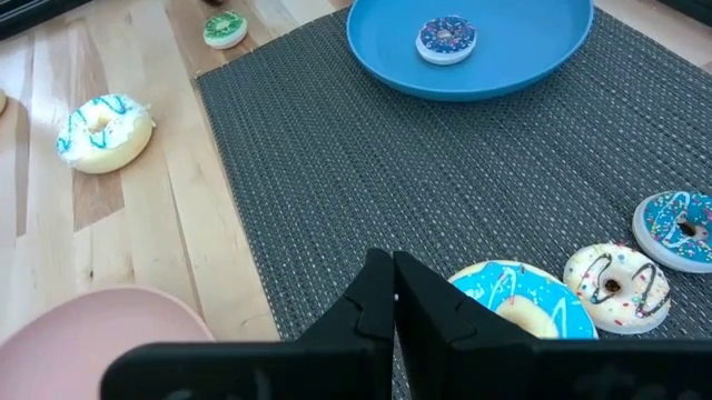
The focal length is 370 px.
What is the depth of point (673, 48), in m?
0.286
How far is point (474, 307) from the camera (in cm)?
7.1
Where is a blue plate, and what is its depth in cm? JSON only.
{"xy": [532, 31], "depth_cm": 31.5}
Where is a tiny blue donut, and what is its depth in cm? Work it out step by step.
Location: (673, 215)
Opposite edges: (671, 191), (671, 268)
Size in the image = 268 - 191 = 77 px
True size: about 4.6 cm
Distance from the camera = focal length * true size / size in the image = 370 * 4.6 / 77 = 22.1 cm
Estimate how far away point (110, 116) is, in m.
0.324
